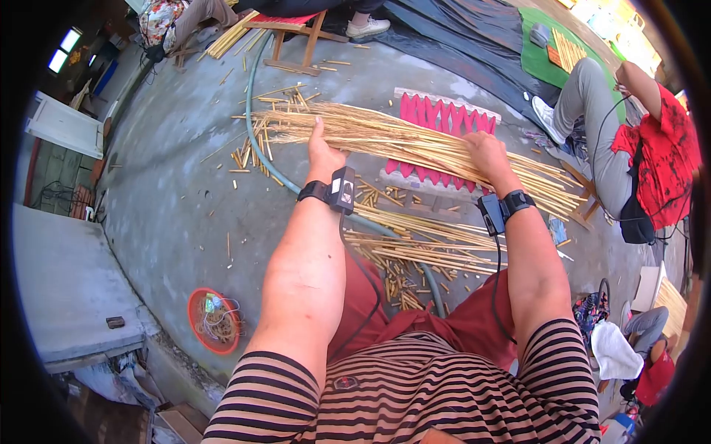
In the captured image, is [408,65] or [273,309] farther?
[408,65]

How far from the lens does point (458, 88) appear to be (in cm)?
77.0

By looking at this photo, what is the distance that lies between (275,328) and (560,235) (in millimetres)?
992

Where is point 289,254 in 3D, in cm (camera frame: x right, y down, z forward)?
(-8.8, 4.0, 26.9)

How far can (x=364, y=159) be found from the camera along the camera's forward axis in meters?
0.764

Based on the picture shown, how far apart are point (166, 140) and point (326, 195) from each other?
1256mm

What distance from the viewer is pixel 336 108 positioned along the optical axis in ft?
1.512

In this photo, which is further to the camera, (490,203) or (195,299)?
(195,299)

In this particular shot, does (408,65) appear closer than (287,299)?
No

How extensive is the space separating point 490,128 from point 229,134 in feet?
3.250

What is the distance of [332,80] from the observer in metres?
0.822

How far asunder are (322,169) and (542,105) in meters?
1.084

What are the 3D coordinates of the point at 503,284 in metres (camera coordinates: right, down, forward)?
(0.252, 0.110, 0.335)

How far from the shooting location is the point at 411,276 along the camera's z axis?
72.4 centimetres

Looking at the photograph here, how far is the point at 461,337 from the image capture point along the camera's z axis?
37.9cm

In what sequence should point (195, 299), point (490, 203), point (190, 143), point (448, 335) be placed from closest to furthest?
point (490, 203) < point (448, 335) < point (195, 299) < point (190, 143)

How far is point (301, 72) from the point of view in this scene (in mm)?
838

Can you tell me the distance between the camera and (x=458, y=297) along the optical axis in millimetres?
707

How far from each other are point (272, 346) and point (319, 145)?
34.5cm

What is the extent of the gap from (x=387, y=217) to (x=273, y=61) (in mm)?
924

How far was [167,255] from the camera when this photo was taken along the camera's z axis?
806 mm

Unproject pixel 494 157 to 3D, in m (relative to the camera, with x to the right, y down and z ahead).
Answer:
(0.249, -0.120, 0.361)

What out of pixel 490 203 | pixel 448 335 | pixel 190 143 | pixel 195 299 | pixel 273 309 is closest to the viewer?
pixel 273 309
